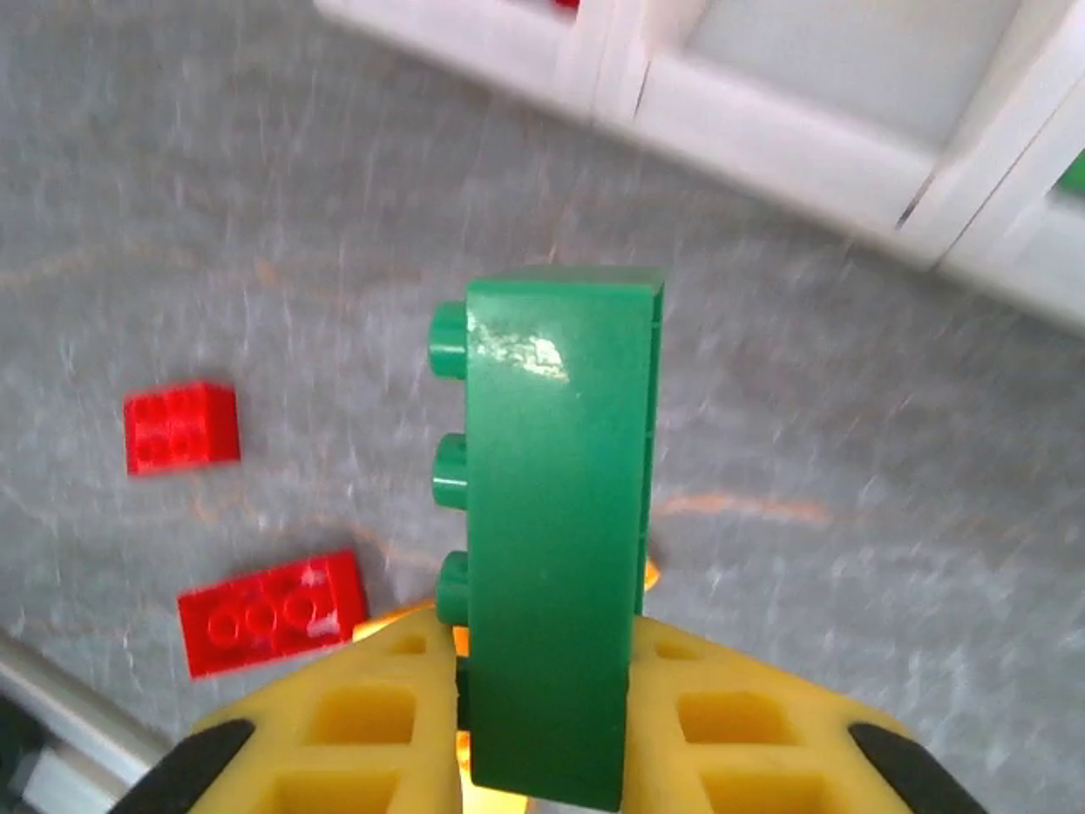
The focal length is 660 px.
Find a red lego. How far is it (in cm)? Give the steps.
Pixel: (283, 611)
Endpoints: (184, 636), (363, 591)
Apparent size = sqrt((363 - 184)^2 + (636 - 591)^2) = 185 px
Actual size: about 6.7 cm
Distance from the camera = focal length * actual size / apparent size = 660 * 6.7 / 185 = 23.9 cm
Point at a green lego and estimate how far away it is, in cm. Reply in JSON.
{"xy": [551, 348], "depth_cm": 6.5}
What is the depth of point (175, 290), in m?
0.284
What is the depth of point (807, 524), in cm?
22.6
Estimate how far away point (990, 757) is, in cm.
20.8
